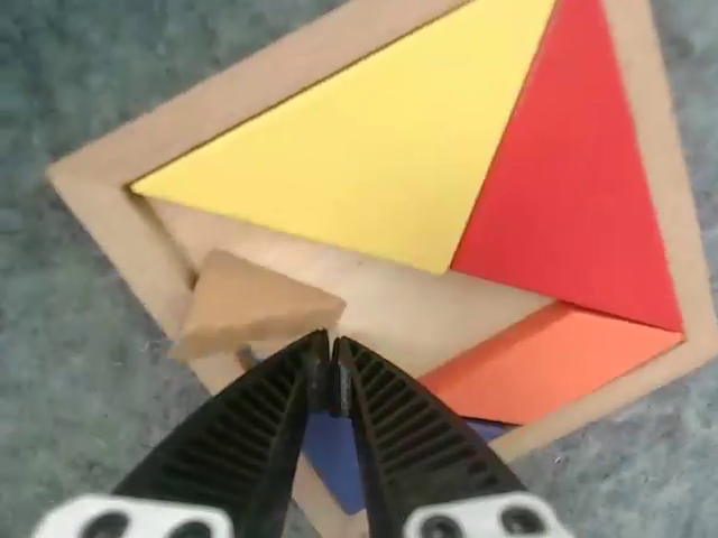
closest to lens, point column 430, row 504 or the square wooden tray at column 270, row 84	Point column 430, row 504.
